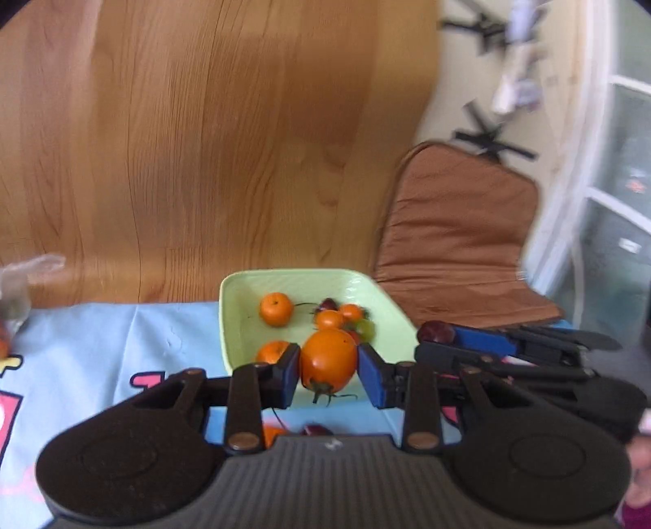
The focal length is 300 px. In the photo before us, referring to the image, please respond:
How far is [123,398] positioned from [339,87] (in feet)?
1.254

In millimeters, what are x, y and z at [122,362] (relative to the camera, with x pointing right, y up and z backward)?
(-206, -81, -236)

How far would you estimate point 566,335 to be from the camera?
17.2 cm

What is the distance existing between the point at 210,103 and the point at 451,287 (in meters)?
0.432

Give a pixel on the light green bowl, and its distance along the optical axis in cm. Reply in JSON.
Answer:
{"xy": [232, 301], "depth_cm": 30.8}

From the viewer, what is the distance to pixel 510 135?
423 mm

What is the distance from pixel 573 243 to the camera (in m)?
0.515

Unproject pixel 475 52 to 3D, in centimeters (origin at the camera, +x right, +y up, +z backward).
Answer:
(21.4, 34.4, -32.4)

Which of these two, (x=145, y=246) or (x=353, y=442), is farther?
(x=145, y=246)

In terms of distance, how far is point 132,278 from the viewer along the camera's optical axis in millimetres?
337

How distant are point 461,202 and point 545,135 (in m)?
0.278

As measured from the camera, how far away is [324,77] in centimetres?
28.1

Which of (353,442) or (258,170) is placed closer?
(353,442)

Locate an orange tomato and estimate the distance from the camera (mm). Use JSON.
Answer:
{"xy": [328, 360], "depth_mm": 132}

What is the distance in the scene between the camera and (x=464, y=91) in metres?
0.358

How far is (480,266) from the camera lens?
52.7cm

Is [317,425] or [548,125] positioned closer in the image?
[317,425]

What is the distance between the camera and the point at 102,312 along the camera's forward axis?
0.285 m

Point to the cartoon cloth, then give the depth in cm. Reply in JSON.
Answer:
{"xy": [122, 346], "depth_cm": 25.3}

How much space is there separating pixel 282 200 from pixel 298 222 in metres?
0.040
